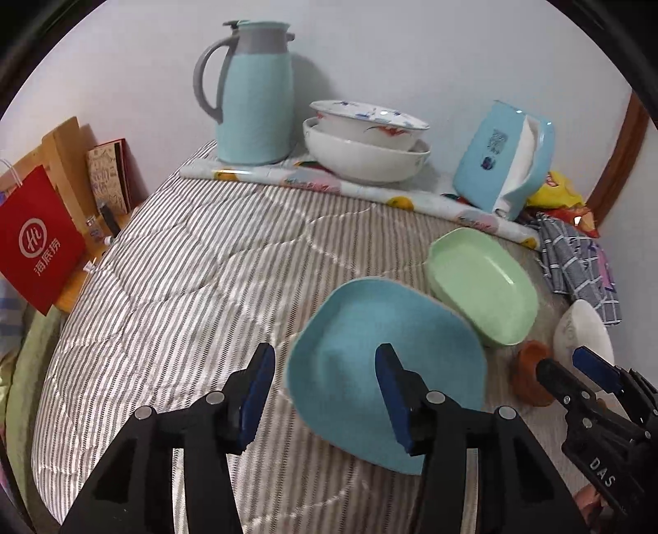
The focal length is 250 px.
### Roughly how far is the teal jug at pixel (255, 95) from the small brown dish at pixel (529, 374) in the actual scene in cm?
46.0 cm

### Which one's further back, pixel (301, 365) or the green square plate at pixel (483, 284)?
the green square plate at pixel (483, 284)

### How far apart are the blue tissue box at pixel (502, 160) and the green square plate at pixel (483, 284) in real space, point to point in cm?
20.7 cm

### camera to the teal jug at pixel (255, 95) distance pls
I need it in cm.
26.8 cm

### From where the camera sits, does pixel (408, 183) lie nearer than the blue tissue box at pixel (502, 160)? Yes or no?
no

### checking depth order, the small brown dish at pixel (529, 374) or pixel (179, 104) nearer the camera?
the small brown dish at pixel (529, 374)

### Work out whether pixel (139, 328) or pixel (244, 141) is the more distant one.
pixel (244, 141)

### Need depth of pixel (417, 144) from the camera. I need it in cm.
33.9 cm

